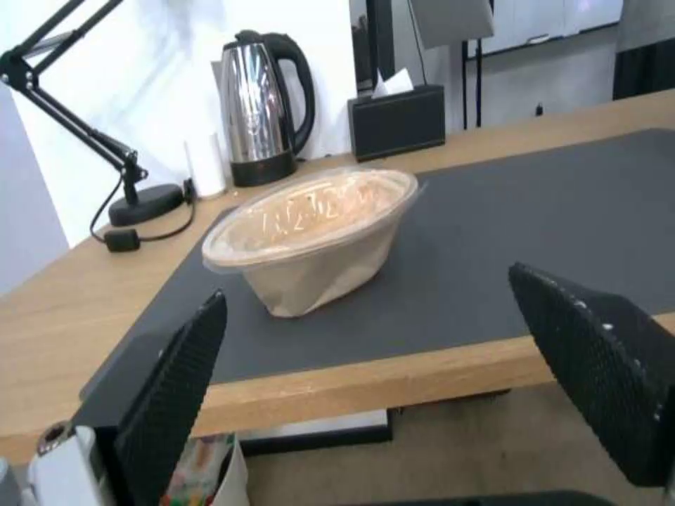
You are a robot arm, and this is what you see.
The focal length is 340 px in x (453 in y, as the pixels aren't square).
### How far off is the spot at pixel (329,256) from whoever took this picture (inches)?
10.9 inches

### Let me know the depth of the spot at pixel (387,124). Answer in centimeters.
73.8 centimeters

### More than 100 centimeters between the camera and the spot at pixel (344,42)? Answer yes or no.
No

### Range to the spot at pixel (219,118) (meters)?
0.862 meters

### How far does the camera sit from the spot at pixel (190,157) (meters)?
0.716 meters

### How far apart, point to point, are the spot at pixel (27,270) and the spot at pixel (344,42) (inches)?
35.3 inches

